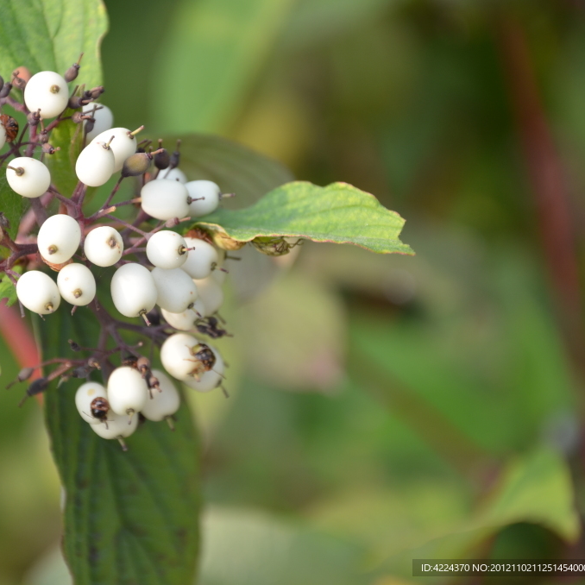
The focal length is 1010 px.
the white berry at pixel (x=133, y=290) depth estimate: 14 cm
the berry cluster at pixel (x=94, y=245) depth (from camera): 14 cm
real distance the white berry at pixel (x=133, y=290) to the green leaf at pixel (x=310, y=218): 3 cm
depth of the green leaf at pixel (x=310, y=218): 15 cm
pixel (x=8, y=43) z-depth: 16 cm
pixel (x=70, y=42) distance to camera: 16 cm
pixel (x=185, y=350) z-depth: 16 cm
